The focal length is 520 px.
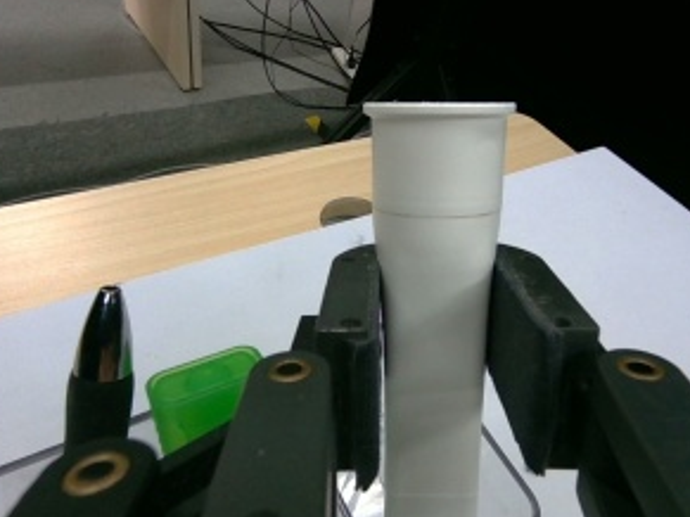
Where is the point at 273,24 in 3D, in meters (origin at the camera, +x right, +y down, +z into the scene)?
(-0.258, -0.864, 1.916)

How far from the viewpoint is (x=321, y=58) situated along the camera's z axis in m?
1.893

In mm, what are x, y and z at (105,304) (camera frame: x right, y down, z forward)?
(-42, 8, 96)

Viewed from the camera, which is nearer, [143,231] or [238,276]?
[238,276]

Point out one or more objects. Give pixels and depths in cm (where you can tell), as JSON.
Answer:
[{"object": "chrome-tipped black pen", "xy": [103, 364], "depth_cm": 9.7}, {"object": "green cap", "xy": [202, 392]}]

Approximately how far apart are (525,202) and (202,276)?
227 mm

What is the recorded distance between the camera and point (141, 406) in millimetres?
220

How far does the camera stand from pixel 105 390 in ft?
0.321

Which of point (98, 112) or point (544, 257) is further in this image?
point (98, 112)

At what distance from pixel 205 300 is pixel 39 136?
1376 mm

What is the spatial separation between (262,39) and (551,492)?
1968 mm

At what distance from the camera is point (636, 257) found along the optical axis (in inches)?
13.32

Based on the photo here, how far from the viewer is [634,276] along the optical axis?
0.324 meters

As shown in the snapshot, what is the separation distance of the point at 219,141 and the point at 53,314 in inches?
51.89

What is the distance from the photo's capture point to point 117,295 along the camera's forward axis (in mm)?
97

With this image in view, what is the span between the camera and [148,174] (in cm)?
135.9

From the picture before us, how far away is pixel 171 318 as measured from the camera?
9.98 inches

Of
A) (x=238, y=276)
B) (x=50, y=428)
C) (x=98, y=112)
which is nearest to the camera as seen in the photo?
(x=50, y=428)
